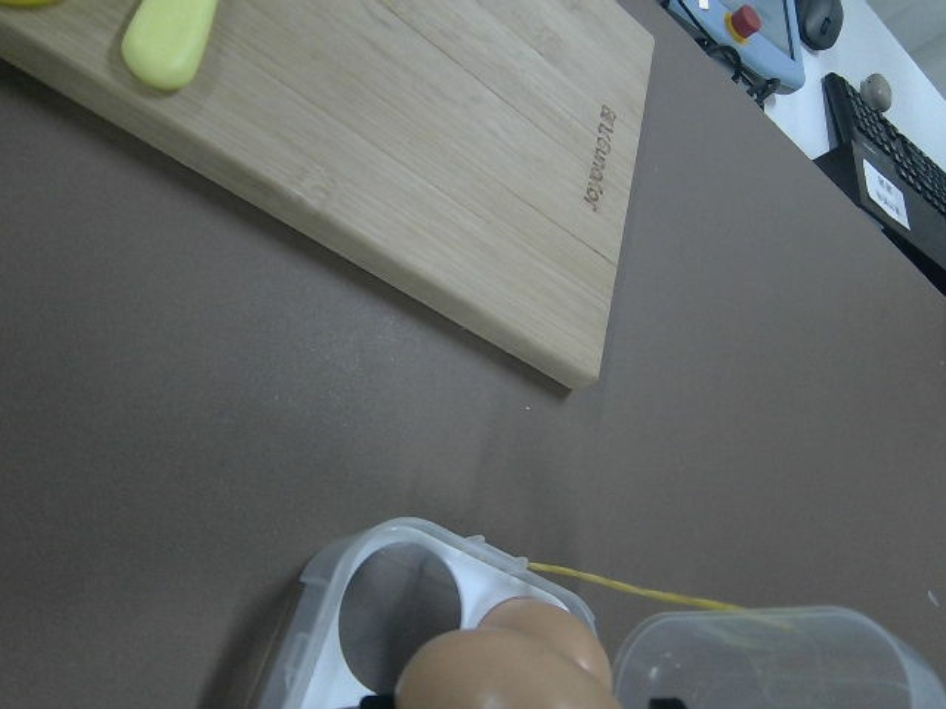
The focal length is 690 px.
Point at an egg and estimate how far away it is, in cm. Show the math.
Location: (543, 621)
Opposite edges: (496, 605), (608, 660)
Span in pixels = sqrt((608 - 496)^2 + (660 - 605)^2) = 125 px
Physical span: about 3.7 cm
Distance from the camera = focal length * physical span / span in pixels = 690 * 3.7 / 125 = 20.4 cm
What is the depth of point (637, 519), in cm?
31.3
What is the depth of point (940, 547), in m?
0.475
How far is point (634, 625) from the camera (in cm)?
29.4
